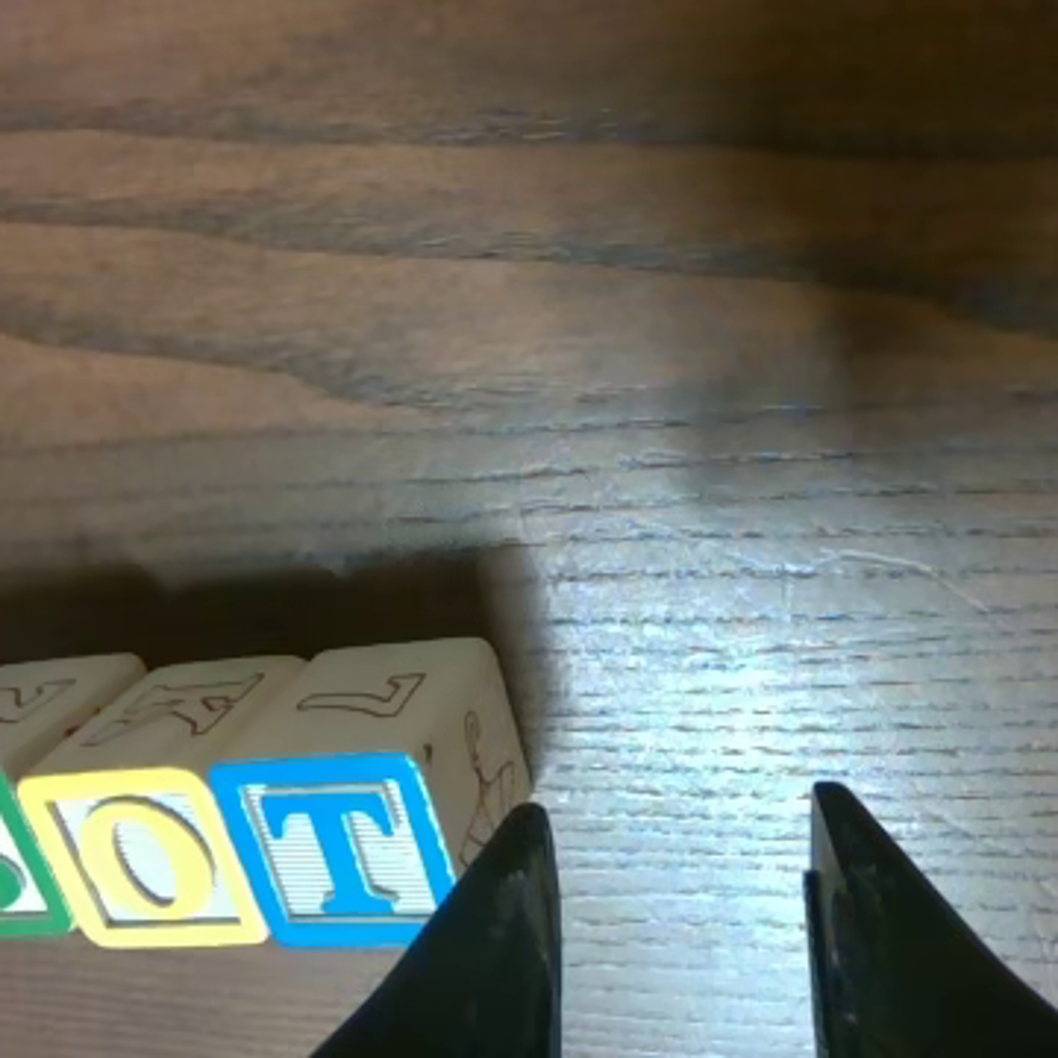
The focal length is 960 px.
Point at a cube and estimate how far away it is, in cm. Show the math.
Pixel: (113, 794)
Endpoints: (160, 671), (160, 944)
Size in pixels = 944 - 671 = 273 px
Physical size ≈ 3.9 cm
Distance from the camera = focal length × physical size / size in pixels = 960 × 3.9 / 273 = 13.7 cm
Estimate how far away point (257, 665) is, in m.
0.146
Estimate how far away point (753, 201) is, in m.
0.115
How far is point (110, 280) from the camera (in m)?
0.132
